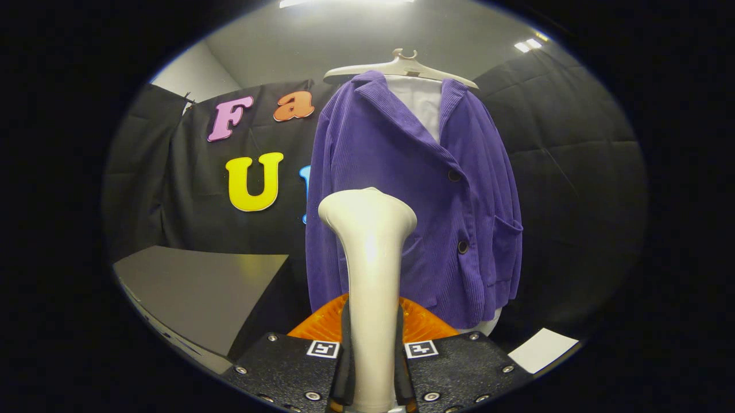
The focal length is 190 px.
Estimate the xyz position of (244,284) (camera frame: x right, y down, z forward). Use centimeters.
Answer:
(-19.0, 12.0, 21.4)

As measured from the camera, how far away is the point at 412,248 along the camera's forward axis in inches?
10.41

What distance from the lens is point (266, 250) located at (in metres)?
0.774

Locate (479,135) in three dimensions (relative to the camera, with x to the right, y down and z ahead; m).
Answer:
(0.198, -0.168, 0.281)

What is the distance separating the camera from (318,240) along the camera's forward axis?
0.296 meters

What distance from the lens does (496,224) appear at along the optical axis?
10.30 inches

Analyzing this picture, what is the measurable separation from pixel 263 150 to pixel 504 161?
3.166 feet

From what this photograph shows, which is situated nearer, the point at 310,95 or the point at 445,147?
the point at 445,147

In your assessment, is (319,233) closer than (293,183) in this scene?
Yes

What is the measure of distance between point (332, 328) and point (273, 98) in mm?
1226

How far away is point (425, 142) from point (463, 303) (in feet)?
0.988

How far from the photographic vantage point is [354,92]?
0.873ft

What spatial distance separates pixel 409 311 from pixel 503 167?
1.121 feet

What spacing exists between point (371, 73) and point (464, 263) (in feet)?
1.420

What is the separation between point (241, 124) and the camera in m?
0.722

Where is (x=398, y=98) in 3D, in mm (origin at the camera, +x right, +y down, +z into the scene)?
(46, -239, 276)

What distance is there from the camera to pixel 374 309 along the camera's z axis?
0.333ft

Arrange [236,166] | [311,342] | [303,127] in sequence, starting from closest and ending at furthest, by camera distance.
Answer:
1. [311,342]
2. [236,166]
3. [303,127]

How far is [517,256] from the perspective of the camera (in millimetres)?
286

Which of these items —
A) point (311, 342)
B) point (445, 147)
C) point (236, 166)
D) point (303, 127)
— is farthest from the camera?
point (303, 127)

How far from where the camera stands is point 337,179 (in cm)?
26.3

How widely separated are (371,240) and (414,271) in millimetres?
177

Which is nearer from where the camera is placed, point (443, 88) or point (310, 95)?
point (443, 88)
